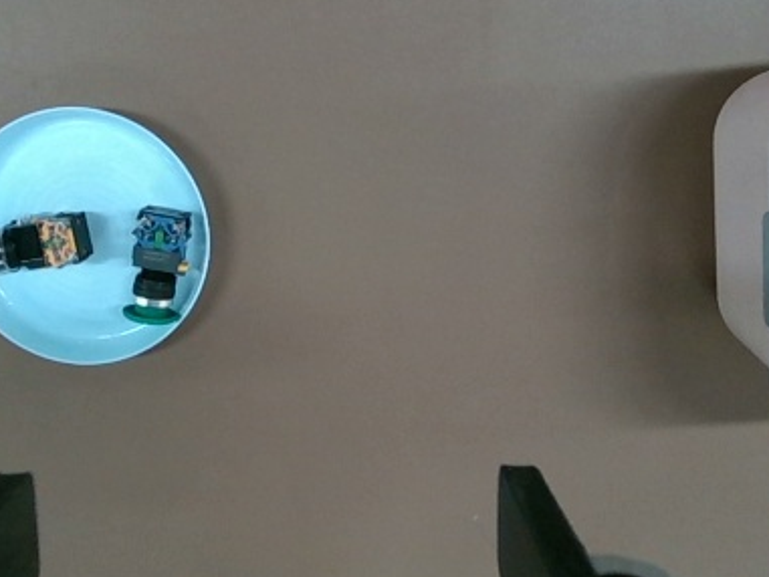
From the end effector fingertips to the light blue plate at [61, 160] it is 44 cm.
